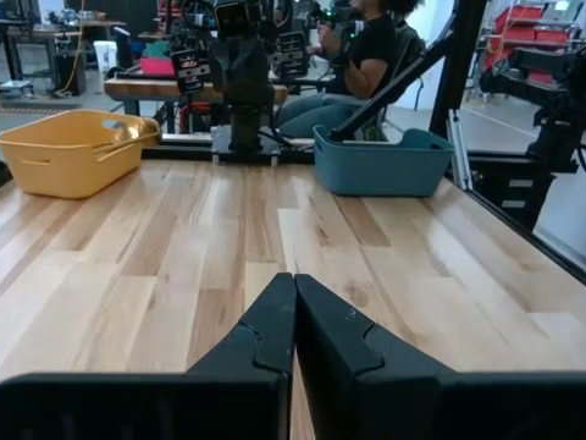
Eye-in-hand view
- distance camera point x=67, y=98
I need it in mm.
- 4508 mm from the camera.
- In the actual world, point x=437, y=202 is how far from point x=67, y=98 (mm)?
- Roughly 5065 mm in a straight line.
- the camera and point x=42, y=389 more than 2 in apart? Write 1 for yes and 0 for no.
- 0
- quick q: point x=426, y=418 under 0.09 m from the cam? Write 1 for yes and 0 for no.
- 1
